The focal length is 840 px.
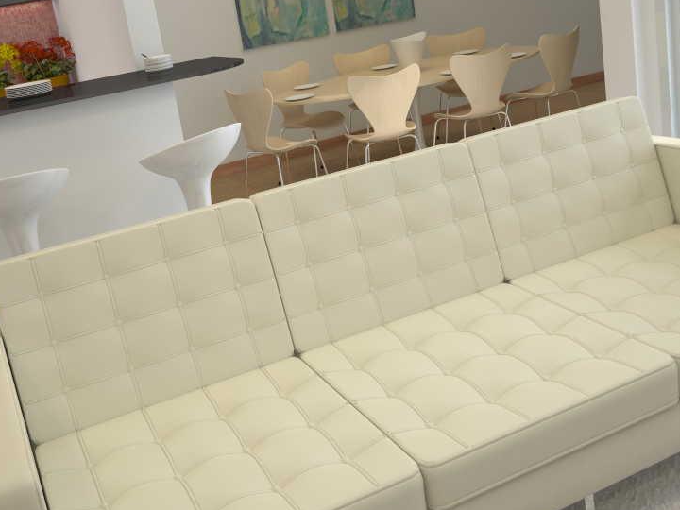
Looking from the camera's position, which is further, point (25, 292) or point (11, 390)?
point (25, 292)

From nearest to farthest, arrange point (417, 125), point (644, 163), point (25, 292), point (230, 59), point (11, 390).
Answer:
point (11, 390) < point (25, 292) < point (644, 163) < point (230, 59) < point (417, 125)

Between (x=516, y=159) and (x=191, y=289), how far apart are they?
1222mm

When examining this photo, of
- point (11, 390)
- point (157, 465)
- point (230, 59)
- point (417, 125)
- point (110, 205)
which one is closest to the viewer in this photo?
point (11, 390)

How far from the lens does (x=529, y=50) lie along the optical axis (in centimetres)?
645

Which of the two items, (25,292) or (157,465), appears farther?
(25,292)

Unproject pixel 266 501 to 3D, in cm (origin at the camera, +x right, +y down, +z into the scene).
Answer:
(-16, 55, 191)

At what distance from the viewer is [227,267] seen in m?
2.49

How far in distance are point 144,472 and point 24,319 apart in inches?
21.7

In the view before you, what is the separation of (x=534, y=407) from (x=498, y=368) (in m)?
0.22

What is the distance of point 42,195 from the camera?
311 cm

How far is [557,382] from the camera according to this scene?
2223 mm

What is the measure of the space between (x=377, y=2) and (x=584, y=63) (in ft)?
8.37

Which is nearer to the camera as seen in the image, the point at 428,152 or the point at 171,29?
the point at 428,152

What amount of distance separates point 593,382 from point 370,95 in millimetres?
3404

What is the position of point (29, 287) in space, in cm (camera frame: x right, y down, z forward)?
(-85, 9, 228)

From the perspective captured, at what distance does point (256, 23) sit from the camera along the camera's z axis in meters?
7.01

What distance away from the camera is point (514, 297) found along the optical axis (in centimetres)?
274

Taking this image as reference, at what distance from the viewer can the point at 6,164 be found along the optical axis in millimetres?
3504

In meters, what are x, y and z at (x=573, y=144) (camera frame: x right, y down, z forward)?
(0.84, -0.40, 3.00)

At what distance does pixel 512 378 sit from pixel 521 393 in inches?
3.3

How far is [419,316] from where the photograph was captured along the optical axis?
270cm

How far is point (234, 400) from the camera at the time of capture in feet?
7.74
